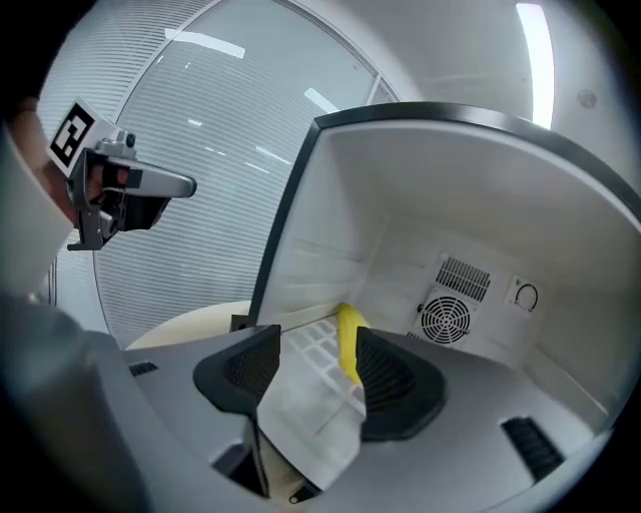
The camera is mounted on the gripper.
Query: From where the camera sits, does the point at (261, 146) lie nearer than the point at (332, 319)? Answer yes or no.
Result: No
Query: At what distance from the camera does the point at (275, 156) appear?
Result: Approx. 59.9 cm
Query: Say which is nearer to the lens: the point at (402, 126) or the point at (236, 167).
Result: The point at (402, 126)
